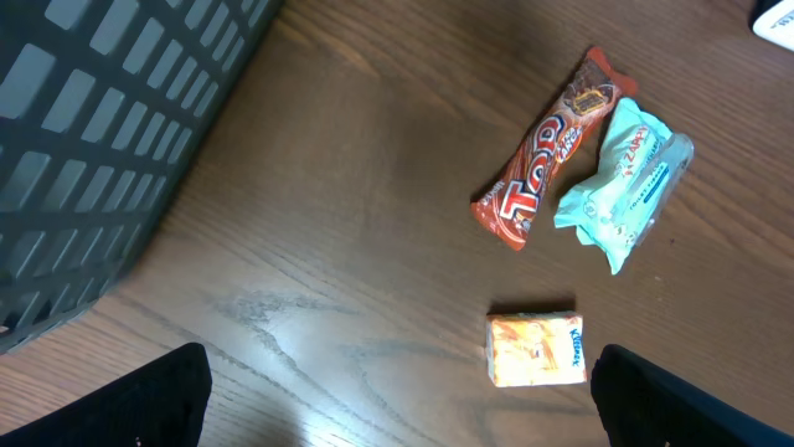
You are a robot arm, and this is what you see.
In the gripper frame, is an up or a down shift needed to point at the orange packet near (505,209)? For pointing at the orange packet near (505,209), the required vertical shift in the gripper's frame is down.
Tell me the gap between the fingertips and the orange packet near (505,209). Around 0.238 metres to the orange packet near (505,209).
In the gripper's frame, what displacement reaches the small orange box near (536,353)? Go 0.105 metres to the right, 0.151 metres down and 0.162 metres forward.
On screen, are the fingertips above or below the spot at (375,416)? The fingertips appear above the spot at (375,416) in the image.
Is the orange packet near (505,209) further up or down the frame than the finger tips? In the frame, the orange packet near (505,209) appears further up.
